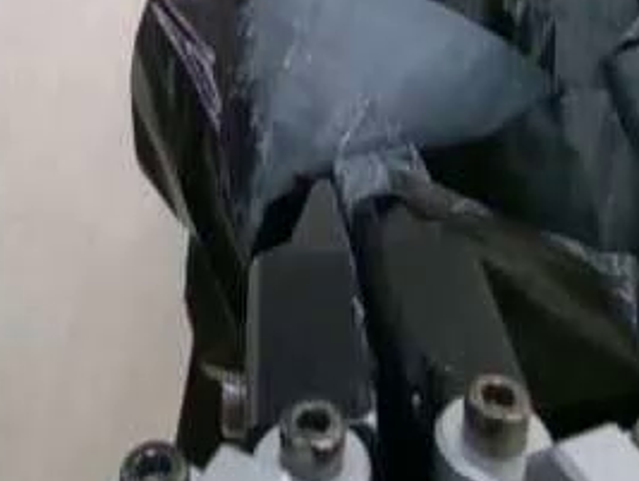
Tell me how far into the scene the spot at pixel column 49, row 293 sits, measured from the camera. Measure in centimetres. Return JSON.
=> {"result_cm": 57}
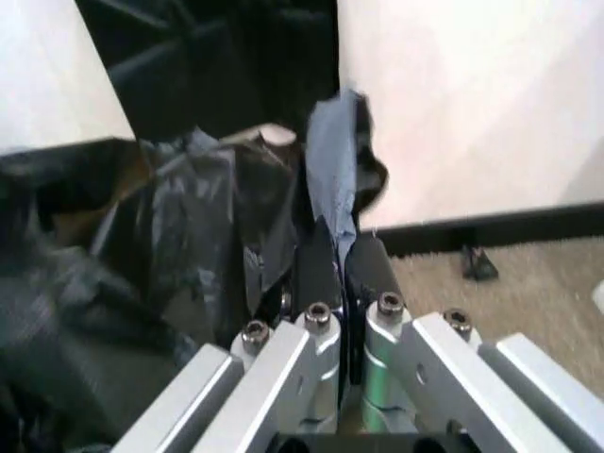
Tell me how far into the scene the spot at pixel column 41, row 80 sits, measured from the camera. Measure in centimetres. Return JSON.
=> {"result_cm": 44}
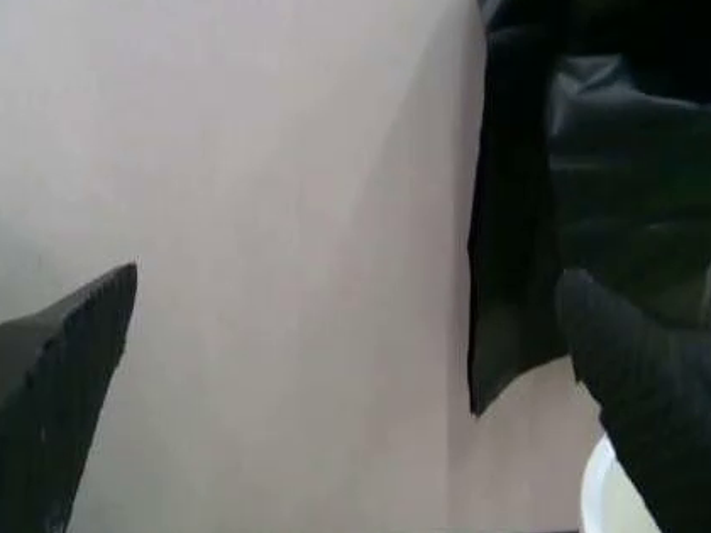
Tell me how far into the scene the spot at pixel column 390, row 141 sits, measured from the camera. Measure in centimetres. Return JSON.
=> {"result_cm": 48}
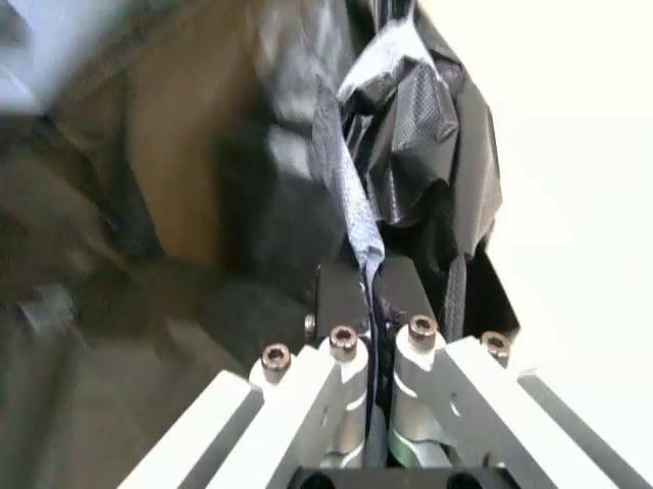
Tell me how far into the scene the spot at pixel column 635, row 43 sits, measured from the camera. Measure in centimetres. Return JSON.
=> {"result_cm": 24}
